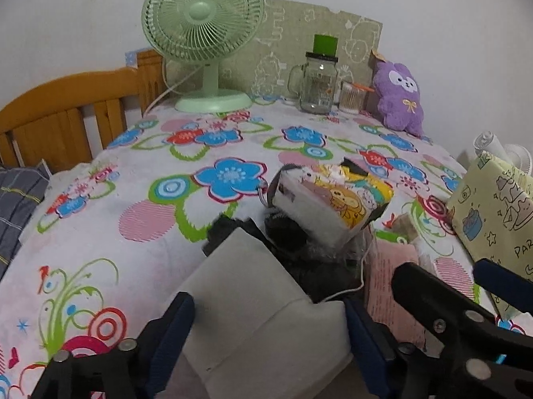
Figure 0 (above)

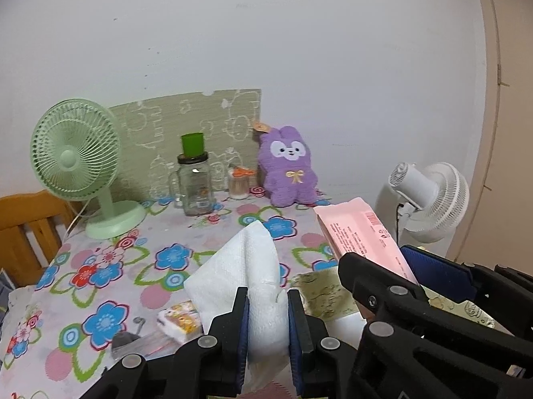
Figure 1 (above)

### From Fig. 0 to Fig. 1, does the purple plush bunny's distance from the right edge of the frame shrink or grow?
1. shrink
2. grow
2. grow

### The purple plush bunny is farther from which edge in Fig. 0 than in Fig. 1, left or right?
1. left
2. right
1. left

